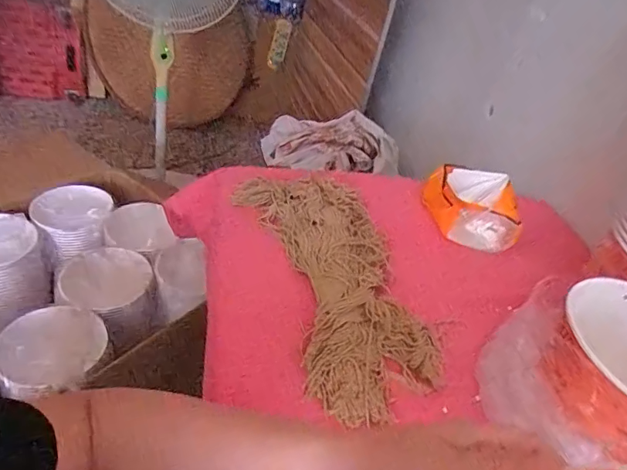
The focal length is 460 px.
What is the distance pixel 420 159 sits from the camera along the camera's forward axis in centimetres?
132.1

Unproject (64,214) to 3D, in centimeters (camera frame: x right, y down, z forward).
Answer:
(-54.1, -4.4, 100.3)

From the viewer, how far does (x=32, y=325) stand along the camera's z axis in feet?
2.547

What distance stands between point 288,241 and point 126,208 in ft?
1.901

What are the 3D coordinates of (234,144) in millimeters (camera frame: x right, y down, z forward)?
(-437, -501, 2550)

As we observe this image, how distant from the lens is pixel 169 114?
98.26 inches

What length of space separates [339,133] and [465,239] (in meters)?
0.642

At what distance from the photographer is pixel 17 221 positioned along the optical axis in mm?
957

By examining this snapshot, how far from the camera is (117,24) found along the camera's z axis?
165.7cm

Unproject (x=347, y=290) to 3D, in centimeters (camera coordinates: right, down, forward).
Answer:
(3.7, 6.2, 51.5)

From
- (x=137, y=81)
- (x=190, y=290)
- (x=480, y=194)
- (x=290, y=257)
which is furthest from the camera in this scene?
(x=137, y=81)

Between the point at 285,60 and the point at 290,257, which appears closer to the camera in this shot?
the point at 290,257

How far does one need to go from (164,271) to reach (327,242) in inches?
19.85

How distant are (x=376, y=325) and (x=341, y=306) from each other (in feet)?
0.136

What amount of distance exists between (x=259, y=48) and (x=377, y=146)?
164.1 cm

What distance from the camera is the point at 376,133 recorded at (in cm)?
125.0

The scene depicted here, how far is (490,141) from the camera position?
127.4 centimetres

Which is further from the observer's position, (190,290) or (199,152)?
(199,152)

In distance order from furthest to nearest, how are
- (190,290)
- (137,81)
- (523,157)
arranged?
(137,81), (523,157), (190,290)

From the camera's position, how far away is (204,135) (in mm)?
2474

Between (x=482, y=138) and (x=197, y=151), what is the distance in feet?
5.757

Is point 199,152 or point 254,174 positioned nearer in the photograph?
point 254,174

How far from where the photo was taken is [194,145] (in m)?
2.559
